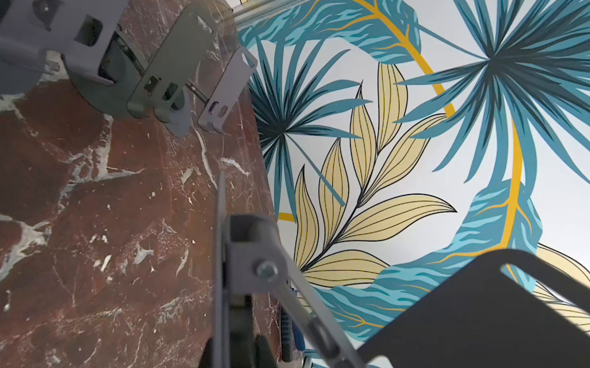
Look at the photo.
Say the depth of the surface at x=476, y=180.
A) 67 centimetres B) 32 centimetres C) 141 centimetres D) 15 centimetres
A) 67 centimetres
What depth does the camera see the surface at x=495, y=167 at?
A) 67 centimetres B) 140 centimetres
A) 67 centimetres
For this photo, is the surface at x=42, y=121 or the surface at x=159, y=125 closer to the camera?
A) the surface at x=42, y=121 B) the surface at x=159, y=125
A) the surface at x=42, y=121
